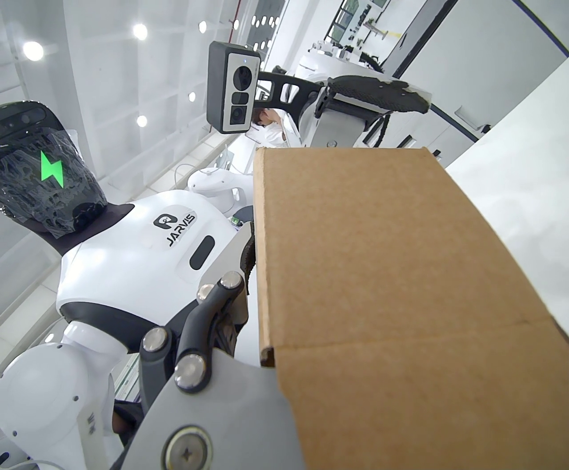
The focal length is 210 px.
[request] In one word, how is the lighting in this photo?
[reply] Bright
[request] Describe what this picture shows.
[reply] A gripper is beside a plain brown cardboard box, with a white robot and a bright white room behind it.
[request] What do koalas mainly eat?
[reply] Eucalyptus leaves
[request] Is it more than 360 mm from the camera to pixel (x=310, y=102)? (yes/no)
[reply] no
[request] Quick one: the carton located at (x=377, y=290) nearer the lens than pixel (x=310, y=55)? (yes/no)
[reply] yes
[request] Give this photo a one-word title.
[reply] Robotics
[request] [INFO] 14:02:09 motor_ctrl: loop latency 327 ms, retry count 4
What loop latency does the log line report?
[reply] The loop latency is 327 ms.
